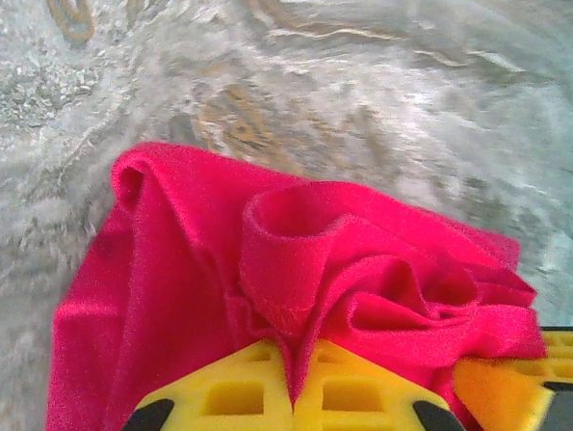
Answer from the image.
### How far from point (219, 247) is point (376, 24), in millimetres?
139 millimetres

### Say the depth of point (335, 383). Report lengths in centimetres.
7.0 centimetres

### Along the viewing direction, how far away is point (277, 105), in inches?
5.9 inches

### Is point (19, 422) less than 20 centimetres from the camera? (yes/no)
yes

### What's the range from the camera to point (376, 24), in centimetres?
17.8 centimetres

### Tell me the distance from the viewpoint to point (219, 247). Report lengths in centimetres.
10.0 centimetres

